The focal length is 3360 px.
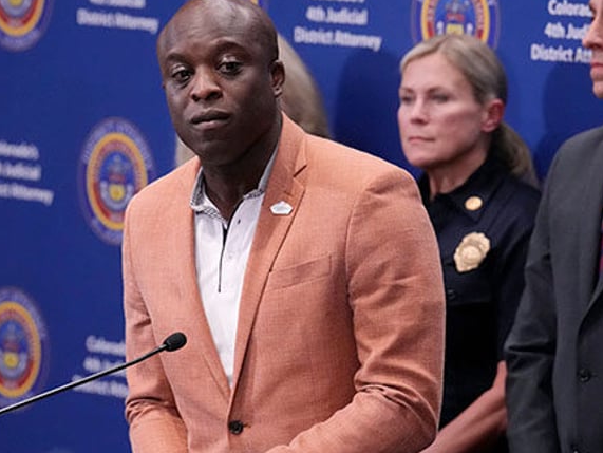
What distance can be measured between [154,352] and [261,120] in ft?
2.31

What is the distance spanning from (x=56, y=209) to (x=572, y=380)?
4.62 meters

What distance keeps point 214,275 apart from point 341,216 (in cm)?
34

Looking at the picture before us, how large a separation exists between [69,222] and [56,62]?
0.57m

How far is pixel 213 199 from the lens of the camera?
20.9 feet

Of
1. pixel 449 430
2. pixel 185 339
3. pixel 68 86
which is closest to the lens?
pixel 185 339

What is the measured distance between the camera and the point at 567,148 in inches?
323

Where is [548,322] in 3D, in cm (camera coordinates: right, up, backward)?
(59, -23, -807)

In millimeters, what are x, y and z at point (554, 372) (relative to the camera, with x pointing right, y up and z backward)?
(597, -343, -7907)

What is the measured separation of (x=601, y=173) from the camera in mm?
7899

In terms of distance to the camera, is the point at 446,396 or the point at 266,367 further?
the point at 446,396

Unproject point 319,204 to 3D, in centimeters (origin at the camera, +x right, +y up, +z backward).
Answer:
(3, 4, -609)

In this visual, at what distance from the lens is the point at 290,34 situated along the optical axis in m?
10.5

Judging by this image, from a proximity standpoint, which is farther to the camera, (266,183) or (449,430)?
(449,430)

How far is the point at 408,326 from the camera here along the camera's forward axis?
592 centimetres

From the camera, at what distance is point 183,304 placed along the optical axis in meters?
6.18

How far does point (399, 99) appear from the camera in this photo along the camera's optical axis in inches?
386

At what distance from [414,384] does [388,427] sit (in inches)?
5.5

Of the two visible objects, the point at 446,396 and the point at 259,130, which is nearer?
the point at 259,130

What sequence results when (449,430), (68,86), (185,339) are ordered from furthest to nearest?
(68,86)
(449,430)
(185,339)

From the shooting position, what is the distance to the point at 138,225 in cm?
649

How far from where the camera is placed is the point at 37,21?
475 inches

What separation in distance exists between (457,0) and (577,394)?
2.18 metres
